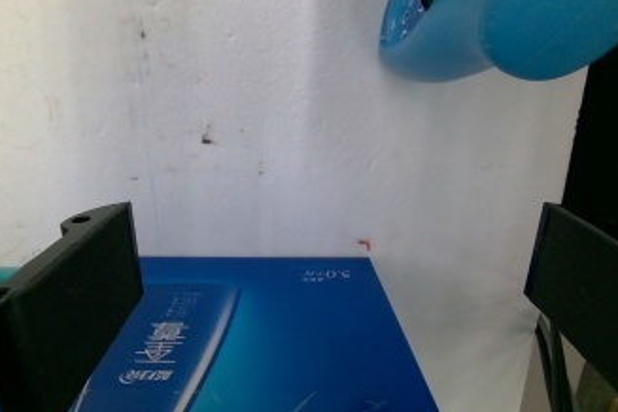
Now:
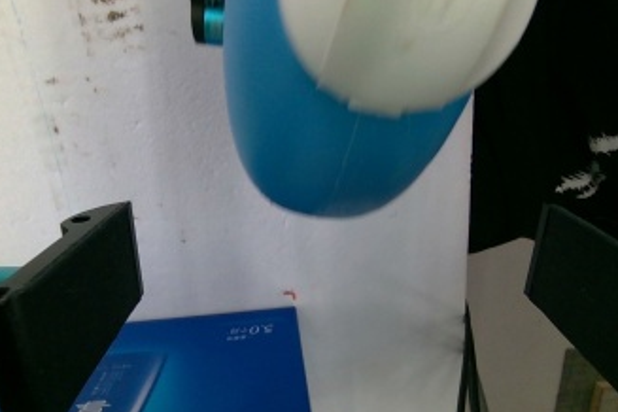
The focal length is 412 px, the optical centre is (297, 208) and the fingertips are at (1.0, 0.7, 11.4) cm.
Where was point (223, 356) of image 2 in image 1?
[302, 295]
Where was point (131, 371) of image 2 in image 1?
[204, 299]
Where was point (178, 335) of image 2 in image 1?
[248, 272]
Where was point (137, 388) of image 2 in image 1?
[214, 315]
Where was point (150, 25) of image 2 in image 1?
out of view
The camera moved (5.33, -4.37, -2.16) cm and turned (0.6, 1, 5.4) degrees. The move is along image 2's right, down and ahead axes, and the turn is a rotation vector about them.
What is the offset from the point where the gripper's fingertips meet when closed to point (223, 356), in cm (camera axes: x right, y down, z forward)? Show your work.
Match in image 1: (302, 295)
Lens distortion: small
Without the rotation = (302, 295) rotated by (-0.6, -1, -5.4) degrees = (303, 299)
Disparity in x = 303 - 223 = 80 px
Pixels from centre = 303 - 297 = 6 px
Depth = (focal length * move right - pixels from centre * move ahead) / disparity = (412 * 5.33 - 6 * (-2.16)) / 80 = (2195.96 - (-12.96)) / 80 = 2208.92 / 80 = 27.6 cm
Right of the camera = (x - centre x) * depth / focal length = (223 - 297) * 27.6 / 412 = -5.0 cm
Down from the camera = (y - centre y) * depth / focal length = (356 - 208) * 27.6 / 412 = 9.9 cm
From the fingertips = (right, down, depth) - fingertips = (-5.0, 9.9, 27.6) - (1.0, 0.7, 11.4) = (-6.0, 9.2, 16.2) cm
Is that point where the fingertips would close? no
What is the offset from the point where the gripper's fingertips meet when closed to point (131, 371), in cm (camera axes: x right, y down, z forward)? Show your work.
Match in image 1: (204, 299)
Lens distortion: small
Without the rotation = (204, 299) rotated by (-0.6, -1, -5.4) degrees = (205, 313)
Disparity in x = 205 - 131 = 74 px
Pixels from centre = 205 - 297 = -92 px
Depth = (focal length * move right - pixels from centre * move ahead) / disparity = (412 * 5.33 - (-92) * (-2.16)) / 74 = (2195.96 - 198.72) / 74 = 1997.24 / 74 = 27.0 cm
Right of the camera ~ -11.0 cm
Down from the camera ~ 10.8 cm
From the fingertips = (right, down, depth) - fingertips = (-11.0, 10.8, 27.0) - (1.0, 0.7, 11.4) = (-12.0, 10.1, 15.6) cm
Is that point where the fingertips would close? no
